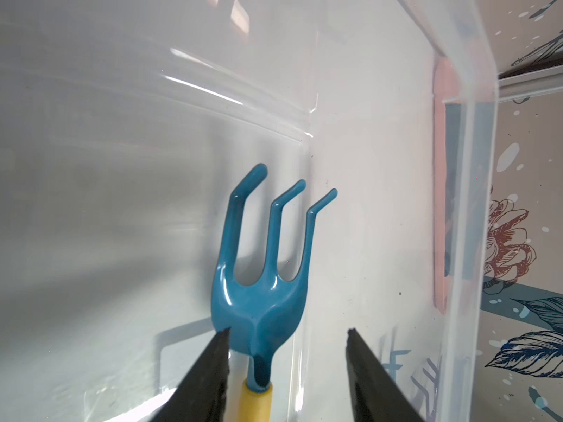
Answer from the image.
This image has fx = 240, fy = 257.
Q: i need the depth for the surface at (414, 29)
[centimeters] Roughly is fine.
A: Approx. 26 cm.
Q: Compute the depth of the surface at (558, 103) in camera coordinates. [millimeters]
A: Approx. 474 mm.
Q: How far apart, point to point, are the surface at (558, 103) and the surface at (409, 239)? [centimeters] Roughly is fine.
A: Approx. 51 cm.
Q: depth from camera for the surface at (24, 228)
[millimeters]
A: Approx. 81 mm.
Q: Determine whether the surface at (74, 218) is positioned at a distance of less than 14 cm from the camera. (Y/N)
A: Y.
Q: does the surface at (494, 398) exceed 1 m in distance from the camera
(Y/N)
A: N.
